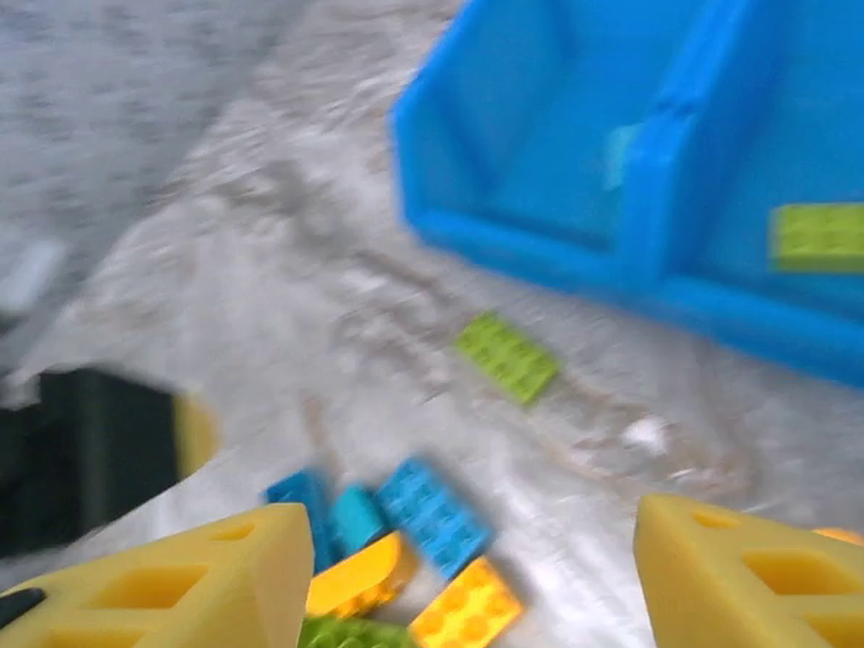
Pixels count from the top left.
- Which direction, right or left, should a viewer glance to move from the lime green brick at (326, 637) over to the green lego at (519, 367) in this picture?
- Right.
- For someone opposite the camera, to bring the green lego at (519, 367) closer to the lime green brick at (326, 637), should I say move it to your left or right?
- Right.
